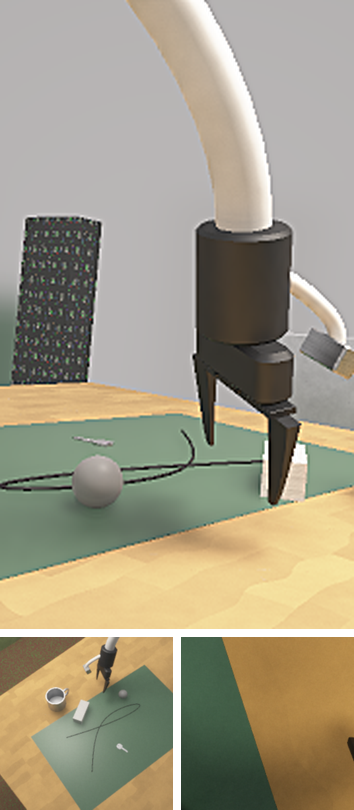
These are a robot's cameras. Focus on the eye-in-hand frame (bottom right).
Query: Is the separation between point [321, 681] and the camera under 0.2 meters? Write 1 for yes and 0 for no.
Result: 1
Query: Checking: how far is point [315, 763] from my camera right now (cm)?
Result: Approximately 15.2 centimeters.
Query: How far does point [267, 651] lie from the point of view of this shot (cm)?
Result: It's 13.4 centimeters away.
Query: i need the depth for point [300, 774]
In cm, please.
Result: Approximately 15.7 centimeters.
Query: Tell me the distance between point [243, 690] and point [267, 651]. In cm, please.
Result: They're about 2.6 centimeters apart.
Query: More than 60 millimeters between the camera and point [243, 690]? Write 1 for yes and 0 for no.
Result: 1
